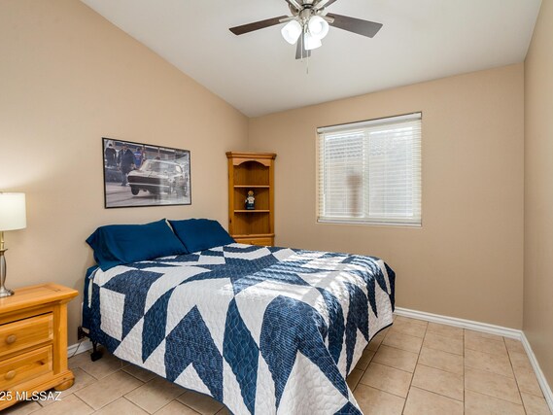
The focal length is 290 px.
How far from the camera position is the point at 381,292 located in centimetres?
224

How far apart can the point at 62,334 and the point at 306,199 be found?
8.90 feet

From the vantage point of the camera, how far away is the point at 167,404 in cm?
180

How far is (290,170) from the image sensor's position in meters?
3.90

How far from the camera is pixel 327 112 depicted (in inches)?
142

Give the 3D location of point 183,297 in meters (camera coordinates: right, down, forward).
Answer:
(-0.54, 0.53, 1.72)

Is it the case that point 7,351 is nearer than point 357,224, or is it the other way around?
point 7,351

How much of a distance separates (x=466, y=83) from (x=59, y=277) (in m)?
3.99

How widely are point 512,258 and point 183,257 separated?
9.86 ft

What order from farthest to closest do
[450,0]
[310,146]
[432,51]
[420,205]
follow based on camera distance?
[310,146] > [420,205] > [432,51] > [450,0]

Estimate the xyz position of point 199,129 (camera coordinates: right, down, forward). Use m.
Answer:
(-0.94, -0.95, 3.60)

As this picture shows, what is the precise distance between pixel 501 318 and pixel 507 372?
73cm

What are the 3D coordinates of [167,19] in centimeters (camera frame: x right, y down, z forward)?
(-95, -165, 259)

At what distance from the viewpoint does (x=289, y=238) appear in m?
3.93

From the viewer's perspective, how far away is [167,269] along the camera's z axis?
2.16 meters

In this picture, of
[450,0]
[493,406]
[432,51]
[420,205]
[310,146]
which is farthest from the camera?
[310,146]

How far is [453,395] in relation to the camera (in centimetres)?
180

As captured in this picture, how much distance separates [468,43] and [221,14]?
2.08m

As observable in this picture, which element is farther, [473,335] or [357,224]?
[357,224]

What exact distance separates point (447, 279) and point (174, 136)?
326cm

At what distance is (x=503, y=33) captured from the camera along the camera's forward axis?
2.21 m

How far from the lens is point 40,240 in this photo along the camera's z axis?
228cm

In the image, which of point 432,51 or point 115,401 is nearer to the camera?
point 115,401
